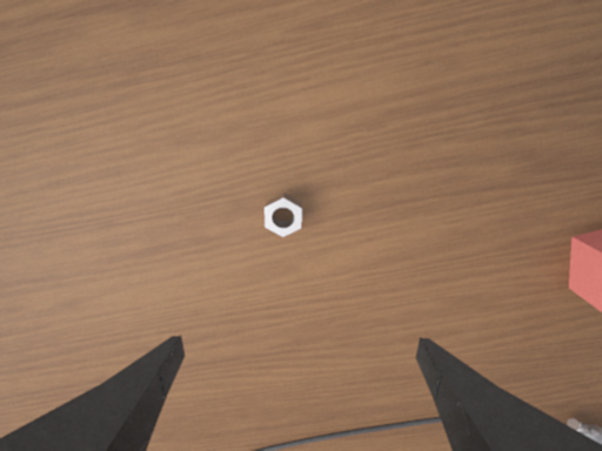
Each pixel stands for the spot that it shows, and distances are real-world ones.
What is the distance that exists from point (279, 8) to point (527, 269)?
264 mm

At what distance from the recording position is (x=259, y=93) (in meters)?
0.195

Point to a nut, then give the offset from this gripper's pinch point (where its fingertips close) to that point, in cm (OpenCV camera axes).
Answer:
[282, 224], offset (-1.3, -4.7, 10.6)

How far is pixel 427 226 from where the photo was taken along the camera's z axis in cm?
23.3

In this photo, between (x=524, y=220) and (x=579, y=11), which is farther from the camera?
(x=524, y=220)

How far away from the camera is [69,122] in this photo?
0.661ft

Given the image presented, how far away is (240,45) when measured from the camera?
0.603 feet

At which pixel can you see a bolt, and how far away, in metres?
(592, 431), 0.310 metres

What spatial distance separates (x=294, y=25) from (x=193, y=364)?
29.0 centimetres

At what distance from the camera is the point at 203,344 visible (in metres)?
0.280

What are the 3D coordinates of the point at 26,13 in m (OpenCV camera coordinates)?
(-0.159, -0.123, 0.177)

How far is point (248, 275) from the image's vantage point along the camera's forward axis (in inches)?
9.84

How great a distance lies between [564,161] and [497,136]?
5.4 centimetres

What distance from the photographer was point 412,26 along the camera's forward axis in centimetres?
18.0

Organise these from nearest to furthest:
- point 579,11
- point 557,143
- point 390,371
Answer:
point 579,11 < point 557,143 < point 390,371

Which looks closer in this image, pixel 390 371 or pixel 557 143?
pixel 557 143

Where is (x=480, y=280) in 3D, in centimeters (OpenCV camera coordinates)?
(14.8, 4.5, 25.3)

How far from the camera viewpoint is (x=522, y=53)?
0.611 ft
